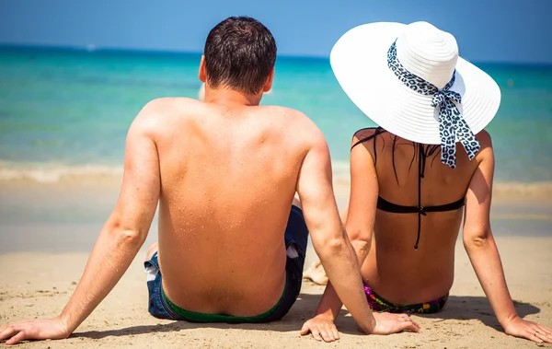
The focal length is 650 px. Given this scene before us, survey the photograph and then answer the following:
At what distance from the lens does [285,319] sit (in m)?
2.91

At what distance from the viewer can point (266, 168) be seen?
231cm

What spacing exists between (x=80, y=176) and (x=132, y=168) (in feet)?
18.7

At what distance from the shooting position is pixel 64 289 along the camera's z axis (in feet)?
11.5

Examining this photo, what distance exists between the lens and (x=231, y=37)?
235 cm

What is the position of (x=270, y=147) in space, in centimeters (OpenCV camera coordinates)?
(-2, -10, 230)

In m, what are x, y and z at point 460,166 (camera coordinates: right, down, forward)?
(0.77, -0.03, 2.71)

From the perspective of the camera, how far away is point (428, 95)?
105 inches

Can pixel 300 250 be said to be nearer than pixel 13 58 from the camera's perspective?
Yes

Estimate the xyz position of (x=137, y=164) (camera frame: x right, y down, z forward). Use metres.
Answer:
(-0.48, -0.04, 2.24)

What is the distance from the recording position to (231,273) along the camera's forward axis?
250 centimetres

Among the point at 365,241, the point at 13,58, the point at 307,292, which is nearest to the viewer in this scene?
the point at 365,241

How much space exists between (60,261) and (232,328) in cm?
200

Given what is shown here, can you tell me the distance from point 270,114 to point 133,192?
56 centimetres

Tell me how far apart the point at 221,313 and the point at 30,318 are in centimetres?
91

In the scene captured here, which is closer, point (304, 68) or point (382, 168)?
point (382, 168)

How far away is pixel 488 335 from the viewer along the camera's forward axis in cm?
271

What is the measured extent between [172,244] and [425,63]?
4.04ft

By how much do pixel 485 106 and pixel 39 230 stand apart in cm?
353

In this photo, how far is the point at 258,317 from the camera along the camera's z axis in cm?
272

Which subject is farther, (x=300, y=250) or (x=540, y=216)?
(x=540, y=216)

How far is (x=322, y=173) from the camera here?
2344mm

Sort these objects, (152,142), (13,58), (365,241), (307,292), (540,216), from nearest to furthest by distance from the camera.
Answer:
(152,142), (365,241), (307,292), (540,216), (13,58)
